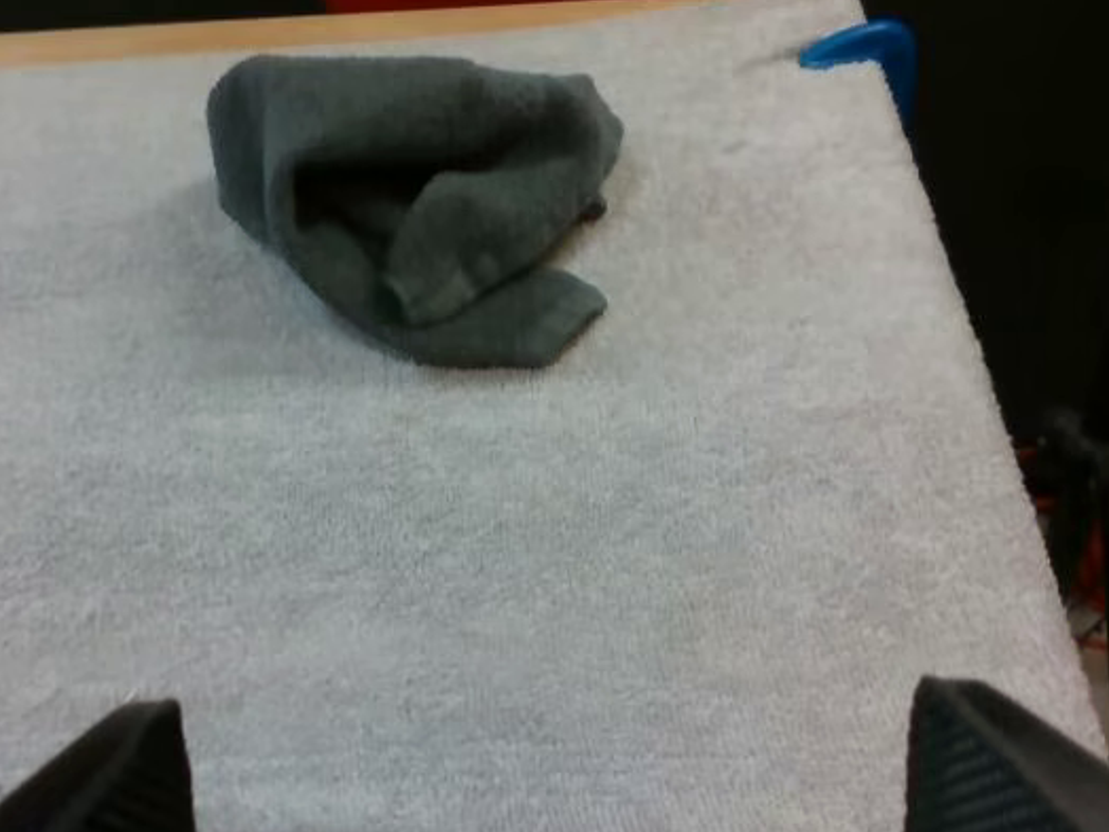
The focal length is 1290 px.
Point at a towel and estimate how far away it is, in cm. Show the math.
Pixel: (415, 183)
Edges: (221, 189), (572, 224)
Size in pixels = √((572 − 221)² + (224 − 189)²) = 353 px
Actual size ≈ 15.1 cm
Depth = focal length × actual size ÷ size in pixels = 1290 × 15.1 ÷ 353 = 55.2 cm
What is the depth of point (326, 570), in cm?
42.7
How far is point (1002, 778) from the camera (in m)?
0.110
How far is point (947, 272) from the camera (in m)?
0.508
